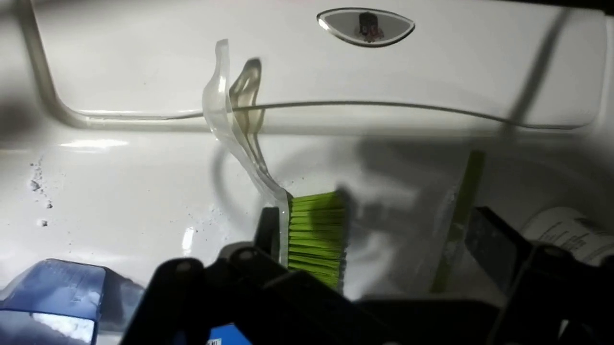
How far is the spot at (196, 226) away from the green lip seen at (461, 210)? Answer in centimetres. 27.0 centimetres
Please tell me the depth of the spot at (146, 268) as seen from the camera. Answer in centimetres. 33.6 centimetres
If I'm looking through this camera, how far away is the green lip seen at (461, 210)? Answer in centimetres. 37.4 centimetres
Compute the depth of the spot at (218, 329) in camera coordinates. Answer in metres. 0.376 metres
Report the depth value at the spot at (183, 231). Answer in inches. 12.9 inches
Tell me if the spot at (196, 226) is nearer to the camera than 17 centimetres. No
